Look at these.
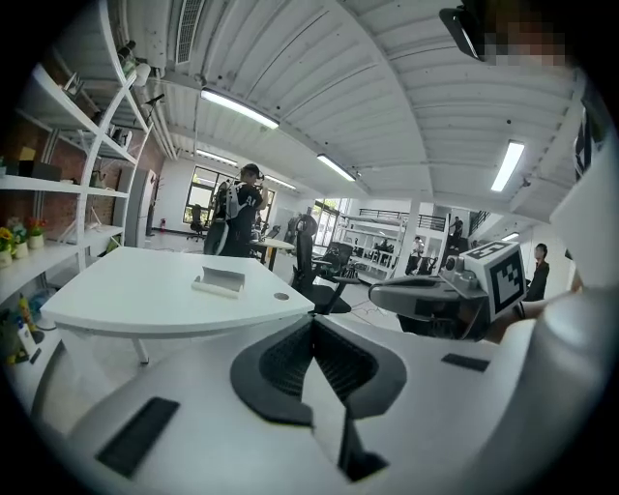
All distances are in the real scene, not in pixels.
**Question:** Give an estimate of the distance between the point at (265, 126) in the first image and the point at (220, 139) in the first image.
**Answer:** 1.54 m.

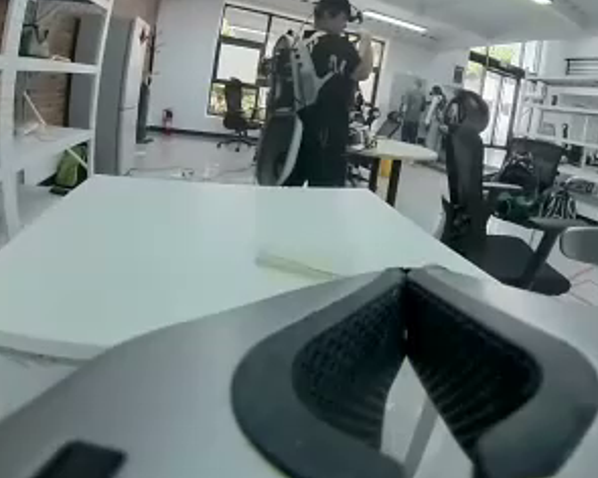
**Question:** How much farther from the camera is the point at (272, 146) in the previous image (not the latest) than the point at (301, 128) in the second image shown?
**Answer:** 1.49 m.

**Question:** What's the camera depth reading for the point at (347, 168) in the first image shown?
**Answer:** 3.39 m.

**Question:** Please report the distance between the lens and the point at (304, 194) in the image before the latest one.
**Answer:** 5.09 m.

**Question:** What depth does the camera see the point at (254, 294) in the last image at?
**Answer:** 0.48 m.

